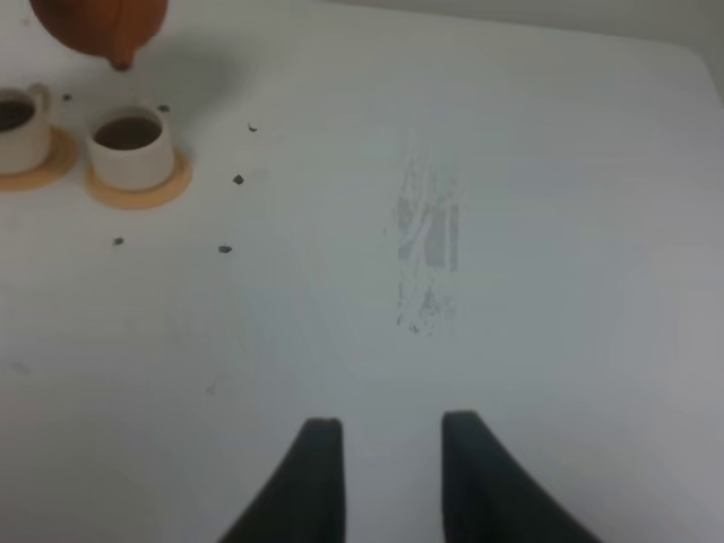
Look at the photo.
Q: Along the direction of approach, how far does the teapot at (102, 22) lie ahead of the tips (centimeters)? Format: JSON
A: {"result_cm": 34.2}
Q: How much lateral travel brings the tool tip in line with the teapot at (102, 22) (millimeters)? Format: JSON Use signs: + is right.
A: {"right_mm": -147}
